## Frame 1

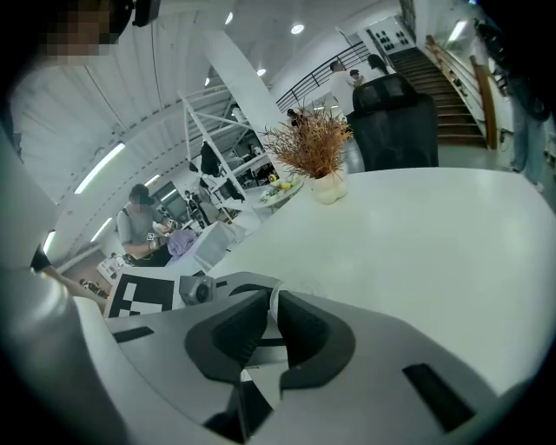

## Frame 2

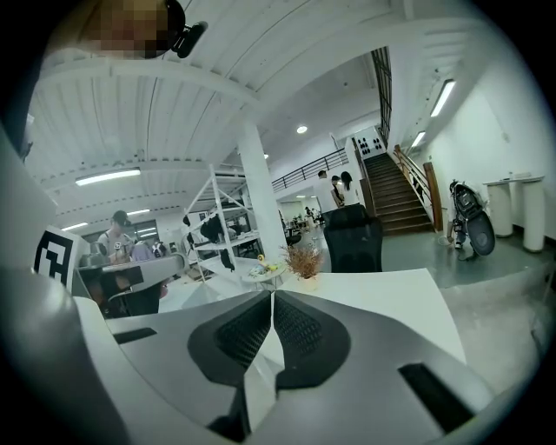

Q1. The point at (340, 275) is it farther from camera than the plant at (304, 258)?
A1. Yes.

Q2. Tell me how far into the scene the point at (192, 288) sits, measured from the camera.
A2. 119.3 centimetres.

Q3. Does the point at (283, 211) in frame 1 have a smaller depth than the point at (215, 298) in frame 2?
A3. Yes.

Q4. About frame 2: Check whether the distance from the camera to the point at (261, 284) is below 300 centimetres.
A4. Yes.

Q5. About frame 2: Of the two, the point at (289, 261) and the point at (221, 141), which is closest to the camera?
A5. The point at (289, 261).

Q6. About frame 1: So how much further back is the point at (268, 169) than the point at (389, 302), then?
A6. 340.3 centimetres.

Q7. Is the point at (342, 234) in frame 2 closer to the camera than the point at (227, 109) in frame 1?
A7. Yes.

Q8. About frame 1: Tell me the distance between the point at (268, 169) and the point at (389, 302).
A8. 379.1 centimetres.

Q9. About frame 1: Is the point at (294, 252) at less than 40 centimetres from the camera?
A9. Yes.

